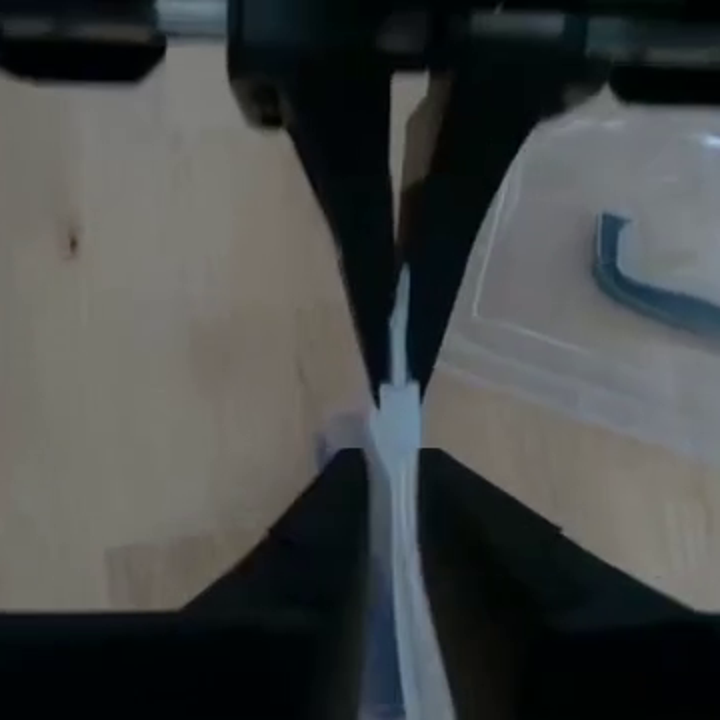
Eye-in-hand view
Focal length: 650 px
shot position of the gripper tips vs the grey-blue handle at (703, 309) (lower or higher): Lower
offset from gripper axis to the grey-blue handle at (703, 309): Right: 16.1 cm, down: 2.6 cm
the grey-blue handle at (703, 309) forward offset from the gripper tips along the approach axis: 19.6 cm
